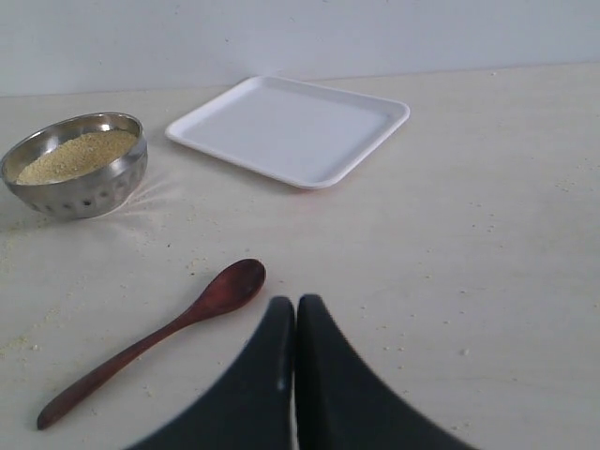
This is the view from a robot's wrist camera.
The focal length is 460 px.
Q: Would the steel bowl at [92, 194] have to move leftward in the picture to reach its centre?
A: no
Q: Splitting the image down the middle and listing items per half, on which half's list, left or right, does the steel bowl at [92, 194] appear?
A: left
